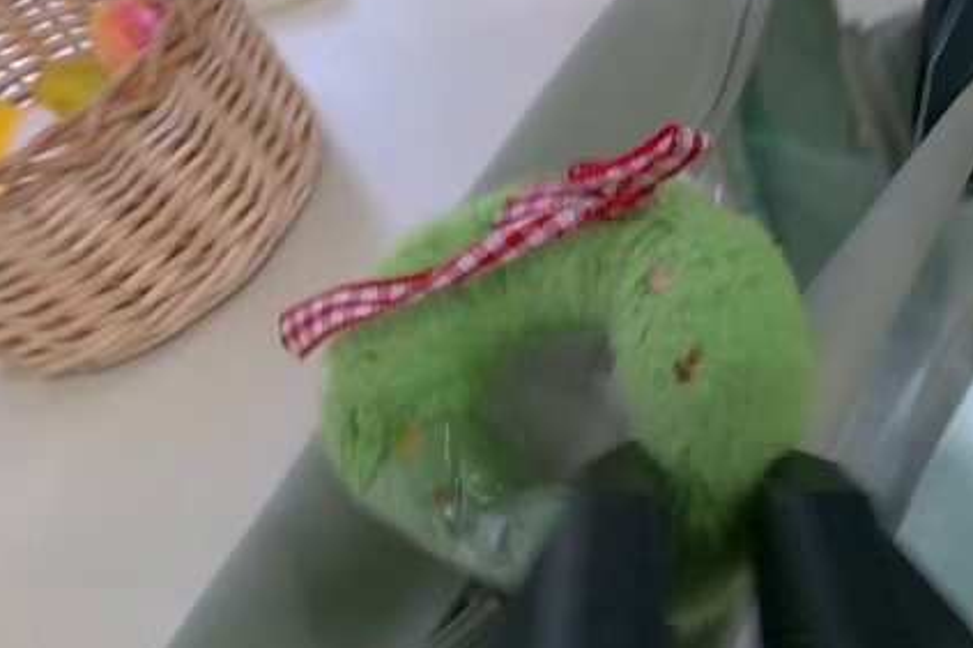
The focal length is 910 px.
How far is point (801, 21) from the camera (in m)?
0.17
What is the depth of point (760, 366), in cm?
9.0
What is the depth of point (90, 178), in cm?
33.7
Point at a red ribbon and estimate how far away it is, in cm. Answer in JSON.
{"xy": [541, 214], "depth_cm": 10.4}
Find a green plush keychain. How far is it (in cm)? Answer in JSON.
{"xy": [613, 249], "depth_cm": 10.1}
